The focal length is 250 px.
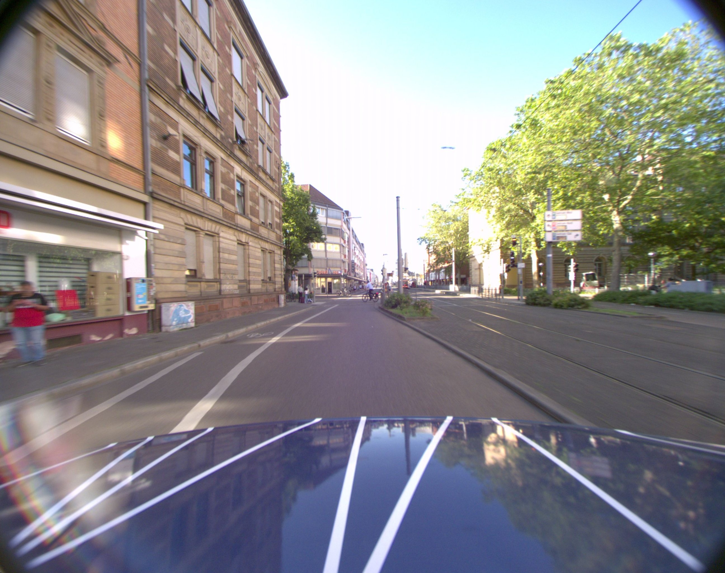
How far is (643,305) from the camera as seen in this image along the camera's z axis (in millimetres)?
15257

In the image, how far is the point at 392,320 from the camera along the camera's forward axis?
10960 millimetres

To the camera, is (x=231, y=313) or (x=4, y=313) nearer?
(x=4, y=313)

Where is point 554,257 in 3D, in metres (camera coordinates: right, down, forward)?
(26.49, -4.45, 35.40)

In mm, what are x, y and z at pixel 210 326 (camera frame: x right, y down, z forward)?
(-6544, 1559, 10830)

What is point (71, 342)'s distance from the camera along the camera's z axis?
661cm

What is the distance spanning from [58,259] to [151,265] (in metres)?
2.04

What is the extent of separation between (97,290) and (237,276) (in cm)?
675

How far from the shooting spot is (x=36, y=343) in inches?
203

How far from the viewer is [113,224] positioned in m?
6.71

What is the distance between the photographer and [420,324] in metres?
8.91

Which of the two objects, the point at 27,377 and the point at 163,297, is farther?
the point at 163,297

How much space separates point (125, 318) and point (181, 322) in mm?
1637

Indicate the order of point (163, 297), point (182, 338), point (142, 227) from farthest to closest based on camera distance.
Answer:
point (163, 297) > point (182, 338) > point (142, 227)

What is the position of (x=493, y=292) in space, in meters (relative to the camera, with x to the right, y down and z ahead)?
(10.55, 0.27, 20.71)

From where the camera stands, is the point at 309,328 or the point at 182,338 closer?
the point at 182,338

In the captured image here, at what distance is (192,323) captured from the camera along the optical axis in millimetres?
9689

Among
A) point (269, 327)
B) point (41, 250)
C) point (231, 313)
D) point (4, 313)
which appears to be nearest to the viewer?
point (4, 313)

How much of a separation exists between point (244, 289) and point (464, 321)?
39.2ft

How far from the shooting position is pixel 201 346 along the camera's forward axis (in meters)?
7.39

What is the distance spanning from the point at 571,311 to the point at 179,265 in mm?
16661

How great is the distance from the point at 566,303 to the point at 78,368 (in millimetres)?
17373

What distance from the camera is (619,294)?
1714 cm
